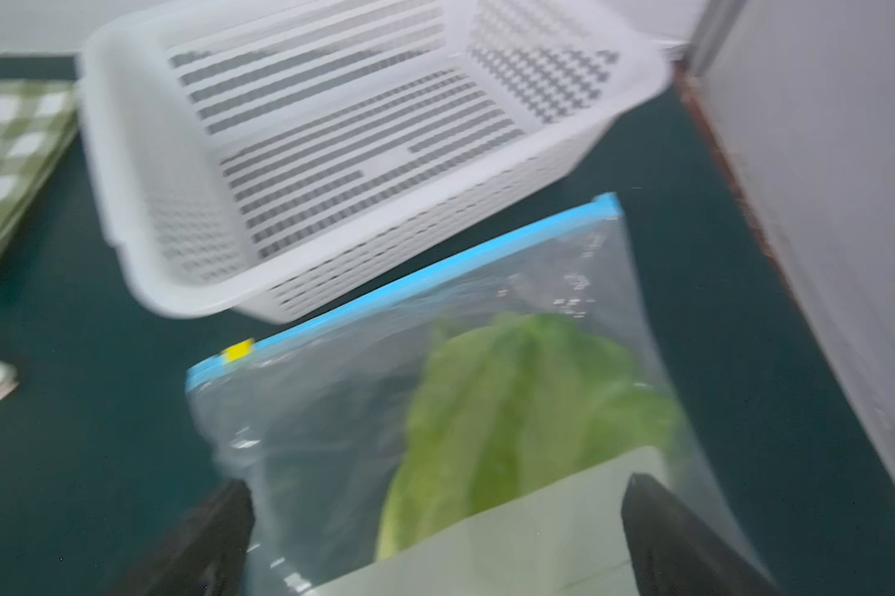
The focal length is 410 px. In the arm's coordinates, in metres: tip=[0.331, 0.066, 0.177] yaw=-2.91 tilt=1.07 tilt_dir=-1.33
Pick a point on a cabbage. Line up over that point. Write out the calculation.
Cabbage: pixel (533, 403)
Going straight down, the gripper lands at: (431, 534)
Offset right in the image ≈ 0.044 m
Offset up in the image ≈ 0.046 m
Image right, in the arm's axes = (cos(yaw), sin(yaw)) = (cos(-2.91), sin(-2.91)) = (-0.973, -0.230)
Image up, in the arm's axes = (-sin(yaw), cos(yaw)) = (0.230, -0.973)
Move = offset right × image right + offset up × image up = 0.044 × (-0.973, -0.230) + 0.046 × (0.230, -0.973) = (-0.032, -0.055) m
Goal = tip + move = (0.331, 0.066) + (-0.032, -0.055) = (0.299, 0.011) m
Distance to move = √((-0.032)² + (-0.055)²) = 0.064 m
Lined up before the move (within 0.02 m)? 0.064 ≥ 0.02, so no
